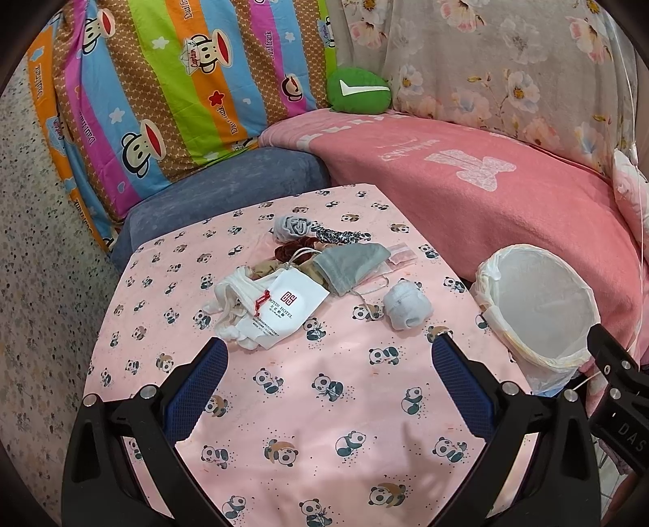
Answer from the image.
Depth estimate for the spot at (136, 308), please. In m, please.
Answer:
0.369 m from the camera.
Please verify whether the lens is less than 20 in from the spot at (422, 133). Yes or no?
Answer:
no
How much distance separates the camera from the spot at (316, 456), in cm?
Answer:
It's roughly 19.6 cm from the lens.
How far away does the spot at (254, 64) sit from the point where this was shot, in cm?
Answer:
Somewhere near 77.1 cm.
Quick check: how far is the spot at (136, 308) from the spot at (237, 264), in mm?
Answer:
About 229 mm apart.
